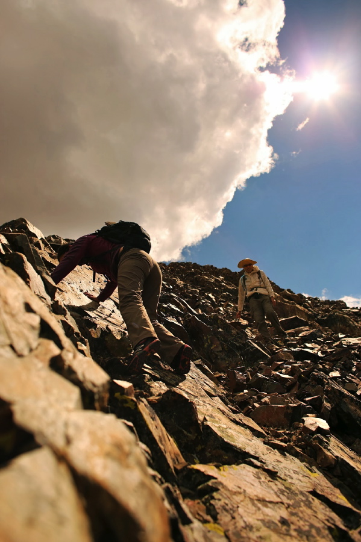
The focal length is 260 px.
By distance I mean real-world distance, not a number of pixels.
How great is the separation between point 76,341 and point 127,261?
157 cm

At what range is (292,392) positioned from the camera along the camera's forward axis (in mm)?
5500

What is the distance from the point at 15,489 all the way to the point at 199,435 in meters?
2.49

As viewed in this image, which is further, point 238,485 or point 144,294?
point 144,294

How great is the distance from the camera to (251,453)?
3.13 meters

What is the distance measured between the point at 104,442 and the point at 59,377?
0.59 metres

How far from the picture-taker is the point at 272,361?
291 inches

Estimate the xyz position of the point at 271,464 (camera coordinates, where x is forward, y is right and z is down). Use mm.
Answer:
(3055, 1068, 2266)

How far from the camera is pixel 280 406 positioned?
453 cm

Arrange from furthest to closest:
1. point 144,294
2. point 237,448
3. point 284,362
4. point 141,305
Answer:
1. point 284,362
2. point 144,294
3. point 141,305
4. point 237,448

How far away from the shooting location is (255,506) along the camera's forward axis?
226 cm

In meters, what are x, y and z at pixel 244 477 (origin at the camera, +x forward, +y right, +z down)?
(2.67, 0.65, 2.11)

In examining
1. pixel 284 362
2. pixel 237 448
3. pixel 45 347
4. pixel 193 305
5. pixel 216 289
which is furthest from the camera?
pixel 216 289

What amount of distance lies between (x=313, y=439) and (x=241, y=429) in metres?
0.99

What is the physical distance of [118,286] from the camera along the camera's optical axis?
4.24 m

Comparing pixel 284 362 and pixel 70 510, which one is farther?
pixel 284 362

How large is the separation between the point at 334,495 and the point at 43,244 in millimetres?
7393

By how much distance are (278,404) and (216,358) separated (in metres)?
3.06

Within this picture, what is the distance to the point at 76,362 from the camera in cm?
212

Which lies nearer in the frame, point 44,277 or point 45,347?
point 45,347

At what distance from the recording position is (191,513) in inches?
80.7

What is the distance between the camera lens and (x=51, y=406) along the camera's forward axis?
1.48m

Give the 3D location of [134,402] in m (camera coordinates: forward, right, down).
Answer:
(2.70, -0.47, 1.37)
